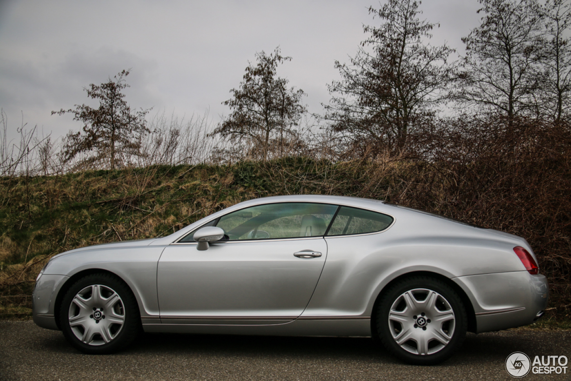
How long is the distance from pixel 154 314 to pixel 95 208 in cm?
735

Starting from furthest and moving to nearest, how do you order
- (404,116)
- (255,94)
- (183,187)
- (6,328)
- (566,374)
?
(255,94), (404,116), (183,187), (6,328), (566,374)

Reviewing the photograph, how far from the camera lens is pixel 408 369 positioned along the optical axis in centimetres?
349

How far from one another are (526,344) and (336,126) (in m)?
15.4

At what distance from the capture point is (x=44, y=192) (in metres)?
11.0

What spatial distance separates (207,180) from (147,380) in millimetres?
8166

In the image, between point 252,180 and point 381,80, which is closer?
point 252,180

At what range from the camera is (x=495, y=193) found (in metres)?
6.63

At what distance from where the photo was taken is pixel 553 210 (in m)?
6.05

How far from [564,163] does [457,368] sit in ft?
14.2

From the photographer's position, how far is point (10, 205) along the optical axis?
1077cm

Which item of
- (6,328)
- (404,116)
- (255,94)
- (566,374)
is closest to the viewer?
(566,374)

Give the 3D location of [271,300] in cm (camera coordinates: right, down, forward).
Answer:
(-12, 93, 368)

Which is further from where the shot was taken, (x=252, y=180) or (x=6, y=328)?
(x=252, y=180)

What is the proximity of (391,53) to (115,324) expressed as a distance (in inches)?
709

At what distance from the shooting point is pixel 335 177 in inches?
412

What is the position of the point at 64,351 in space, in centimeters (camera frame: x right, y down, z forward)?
(-208, 151, 405)

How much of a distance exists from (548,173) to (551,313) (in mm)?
2127

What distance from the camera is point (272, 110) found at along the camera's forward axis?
22.1m

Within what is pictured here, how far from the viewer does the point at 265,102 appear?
2197cm

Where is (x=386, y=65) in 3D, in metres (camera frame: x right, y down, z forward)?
(4.49, -5.54, 19.22)

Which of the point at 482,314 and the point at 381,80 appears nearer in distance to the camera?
the point at 482,314

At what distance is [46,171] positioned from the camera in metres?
12.0
